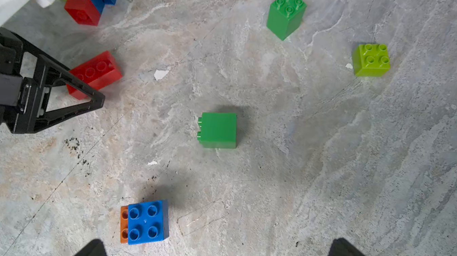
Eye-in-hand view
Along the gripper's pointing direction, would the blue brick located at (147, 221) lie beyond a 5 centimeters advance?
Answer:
yes
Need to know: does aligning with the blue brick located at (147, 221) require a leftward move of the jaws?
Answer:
yes
